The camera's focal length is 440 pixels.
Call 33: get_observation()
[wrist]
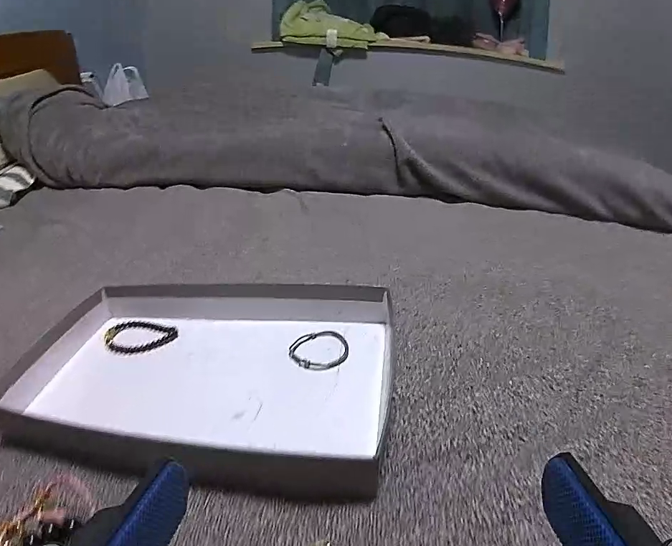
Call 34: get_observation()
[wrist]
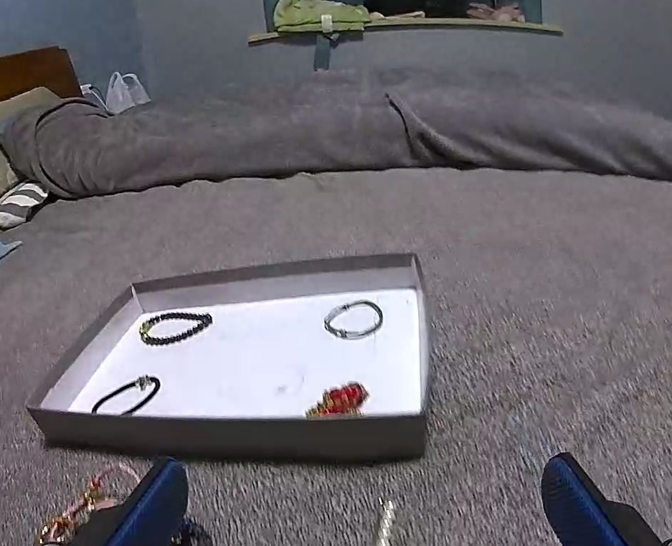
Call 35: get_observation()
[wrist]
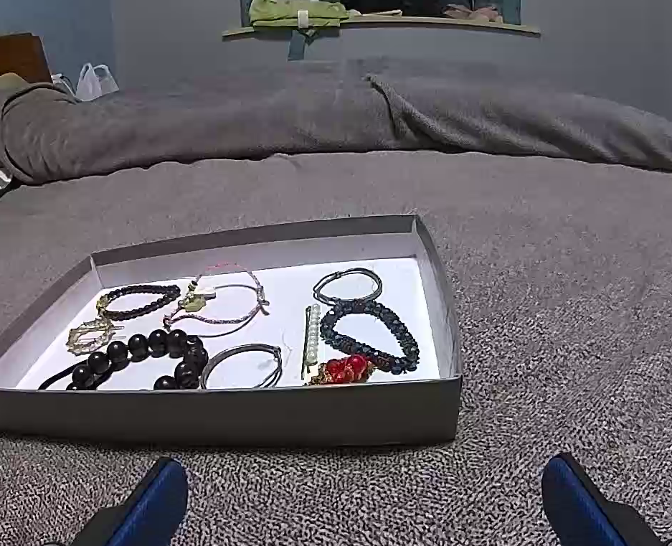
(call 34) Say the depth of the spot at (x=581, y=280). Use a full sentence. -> Seen from the camera, the spot at (x=581, y=280) lies at a depth of 37.0 centimeters.
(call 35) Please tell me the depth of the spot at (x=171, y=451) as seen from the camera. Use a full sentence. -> Measured from the camera, the spot at (x=171, y=451) is 18.5 centimeters away.
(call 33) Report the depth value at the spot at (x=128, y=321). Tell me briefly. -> The spot at (x=128, y=321) is at a depth of 40.9 centimeters.
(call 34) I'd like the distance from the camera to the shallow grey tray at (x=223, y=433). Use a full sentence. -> The camera is separated from the shallow grey tray at (x=223, y=433) by 23.2 centimeters.
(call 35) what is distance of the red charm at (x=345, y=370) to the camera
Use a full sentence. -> The red charm at (x=345, y=370) has a depth from the camera of 20.3 centimeters.
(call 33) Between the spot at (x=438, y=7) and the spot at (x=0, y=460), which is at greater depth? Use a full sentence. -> Between the spot at (x=0, y=460) and the spot at (x=438, y=7), the one that lies farther from the camera is the spot at (x=438, y=7).
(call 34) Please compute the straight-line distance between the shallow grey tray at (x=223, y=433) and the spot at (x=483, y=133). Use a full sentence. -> Between the shallow grey tray at (x=223, y=433) and the spot at (x=483, y=133), the distance is 66.2 centimeters.
